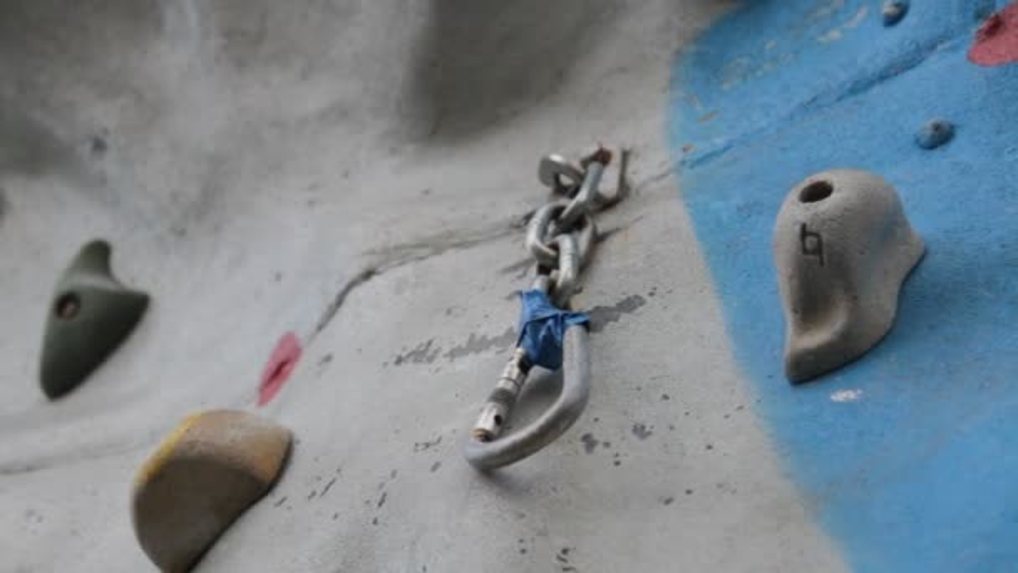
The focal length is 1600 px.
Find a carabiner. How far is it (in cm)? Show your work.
Position in the image: (550, 416)
Opposite edges: (488, 469), (590, 357)
Size in the image = √((590 - 488)² + (469 - 357)²) = 151 px
True size ≈ 8.0 cm
Depth = focal length × true size / size in the image = 1600 × 8.0 / 151 = 84.8 cm
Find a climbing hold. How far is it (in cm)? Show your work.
Position in the image: (839, 267)
Opposite edges: (819, 374), (859, 171)
Size in the image = √((859 - 819)² + (374 - 171)²) = 207 px
True size ≈ 10.9 cm
Depth = focal length × true size / size in the image = 1600 × 10.9 / 207 = 84.3 cm
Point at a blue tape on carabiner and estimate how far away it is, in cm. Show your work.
Position in the image: (544, 329)
Opposite edges: (539, 290), (550, 369)
Size in the image = √((550 - 539)² + (369 - 290)²) = 80 px
True size ≈ 4.5 cm
Depth = focal length × true size / size in the image = 1600 × 4.5 / 80 = 90.0 cm
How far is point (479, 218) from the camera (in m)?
1.178
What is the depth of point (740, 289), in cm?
93.8
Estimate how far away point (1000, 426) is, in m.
0.785
